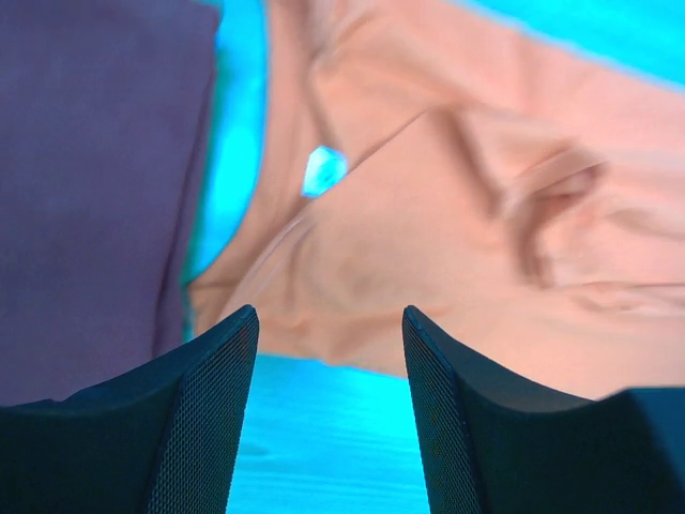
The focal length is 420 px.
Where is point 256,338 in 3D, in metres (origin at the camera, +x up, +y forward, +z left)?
(-0.027, 0.145, 0.031)

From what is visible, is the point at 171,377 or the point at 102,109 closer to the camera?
the point at 171,377

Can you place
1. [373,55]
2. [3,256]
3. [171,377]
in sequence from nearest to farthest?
[171,377] → [3,256] → [373,55]

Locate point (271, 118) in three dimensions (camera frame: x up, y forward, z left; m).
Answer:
(0.080, 0.234, 0.041)

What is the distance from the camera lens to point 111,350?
192 millimetres

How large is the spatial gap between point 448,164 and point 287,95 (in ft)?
0.337

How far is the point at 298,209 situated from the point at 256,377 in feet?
0.338

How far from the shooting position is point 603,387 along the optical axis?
11.71 inches

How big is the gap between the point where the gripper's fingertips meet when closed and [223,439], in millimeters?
56

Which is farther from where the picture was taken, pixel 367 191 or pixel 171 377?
pixel 367 191

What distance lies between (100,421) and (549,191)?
0.266 metres

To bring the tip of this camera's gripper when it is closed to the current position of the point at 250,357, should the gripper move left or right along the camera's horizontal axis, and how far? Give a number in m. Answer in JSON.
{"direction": "left", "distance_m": 0.025}

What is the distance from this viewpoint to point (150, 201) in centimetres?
18.9

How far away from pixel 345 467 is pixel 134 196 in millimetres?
205

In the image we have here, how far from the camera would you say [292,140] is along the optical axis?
0.778ft

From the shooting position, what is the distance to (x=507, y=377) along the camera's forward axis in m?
0.083

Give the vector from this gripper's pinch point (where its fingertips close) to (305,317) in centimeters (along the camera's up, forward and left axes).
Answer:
(-1.4, 9.7, 1.7)

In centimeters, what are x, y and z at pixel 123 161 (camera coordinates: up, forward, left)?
(4.4, 18.2, 9.7)

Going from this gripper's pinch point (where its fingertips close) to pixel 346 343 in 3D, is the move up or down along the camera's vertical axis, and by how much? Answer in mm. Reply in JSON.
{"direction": "down", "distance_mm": 29}

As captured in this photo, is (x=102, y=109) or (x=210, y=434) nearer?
(x=210, y=434)

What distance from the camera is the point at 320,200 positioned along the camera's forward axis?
24.2 centimetres

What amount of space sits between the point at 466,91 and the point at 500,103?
2.5cm

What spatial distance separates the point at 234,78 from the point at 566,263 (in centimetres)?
23.8

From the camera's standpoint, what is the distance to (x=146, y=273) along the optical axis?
19.4cm

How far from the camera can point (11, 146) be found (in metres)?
0.168

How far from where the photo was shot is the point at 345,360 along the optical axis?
0.250m

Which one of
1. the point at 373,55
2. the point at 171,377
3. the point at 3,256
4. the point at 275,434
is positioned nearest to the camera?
the point at 171,377
